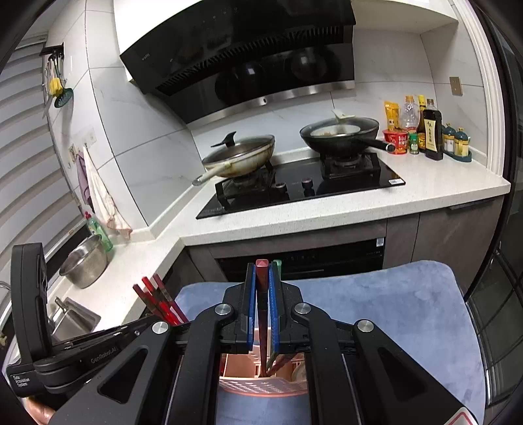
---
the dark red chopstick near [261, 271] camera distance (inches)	4.4
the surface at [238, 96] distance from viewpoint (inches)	32.7
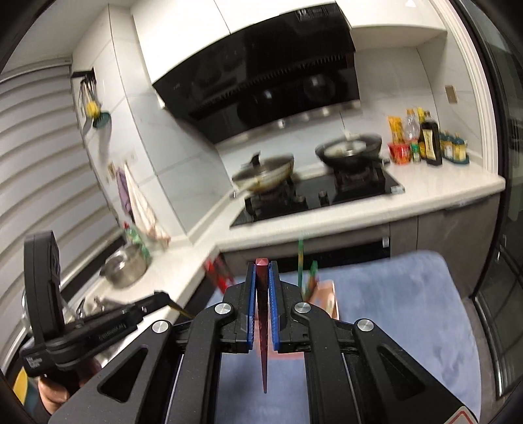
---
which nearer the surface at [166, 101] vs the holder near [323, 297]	holder near [323, 297]
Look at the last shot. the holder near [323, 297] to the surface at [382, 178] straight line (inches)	25.6
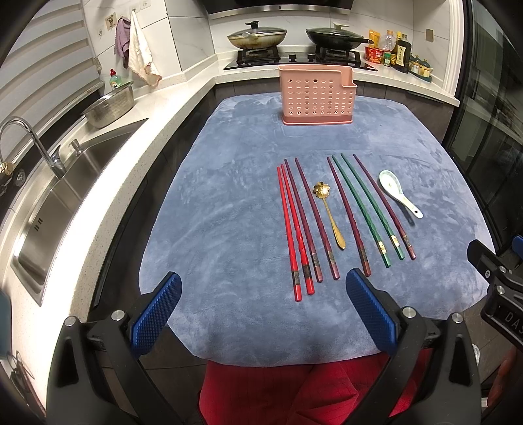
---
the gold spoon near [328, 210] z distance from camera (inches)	11.9
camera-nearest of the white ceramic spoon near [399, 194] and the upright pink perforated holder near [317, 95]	white ceramic spoon
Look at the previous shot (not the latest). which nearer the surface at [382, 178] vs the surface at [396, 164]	surface at [382, 178]
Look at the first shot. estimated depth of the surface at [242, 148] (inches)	29.2
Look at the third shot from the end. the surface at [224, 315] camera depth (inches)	3.0
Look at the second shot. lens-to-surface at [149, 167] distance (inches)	29.3
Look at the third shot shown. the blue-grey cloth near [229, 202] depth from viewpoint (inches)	13.2
